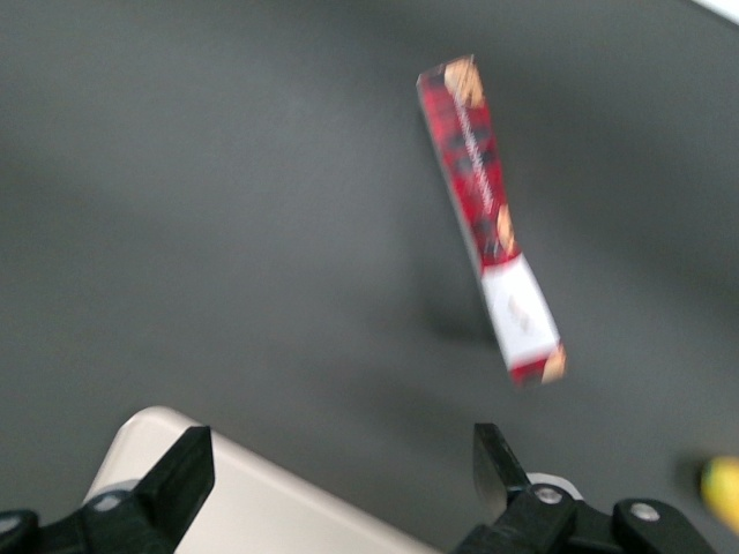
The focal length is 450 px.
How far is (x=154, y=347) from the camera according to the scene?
42.7cm

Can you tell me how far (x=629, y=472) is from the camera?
1.350 ft

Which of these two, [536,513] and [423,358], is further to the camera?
[423,358]

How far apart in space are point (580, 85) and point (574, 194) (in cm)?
8.8

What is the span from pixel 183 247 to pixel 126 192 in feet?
0.24

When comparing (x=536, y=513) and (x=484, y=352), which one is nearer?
(x=536, y=513)

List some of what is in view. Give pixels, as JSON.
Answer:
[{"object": "box", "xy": [490, 219]}]

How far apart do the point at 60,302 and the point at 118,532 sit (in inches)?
16.69

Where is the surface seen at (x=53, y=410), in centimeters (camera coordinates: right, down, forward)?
(-32.1, 12.8, 44.8)

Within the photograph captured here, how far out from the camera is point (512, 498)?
0.360 feet

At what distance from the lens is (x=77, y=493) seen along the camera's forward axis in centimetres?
45.7

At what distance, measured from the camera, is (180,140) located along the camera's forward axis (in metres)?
0.40

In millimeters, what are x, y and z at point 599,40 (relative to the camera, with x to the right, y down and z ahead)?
(185, -198, 363)

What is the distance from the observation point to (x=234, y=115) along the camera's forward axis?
388 millimetres

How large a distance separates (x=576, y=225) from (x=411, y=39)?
0.21 metres

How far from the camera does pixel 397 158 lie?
385 mm

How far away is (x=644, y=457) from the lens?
409 mm
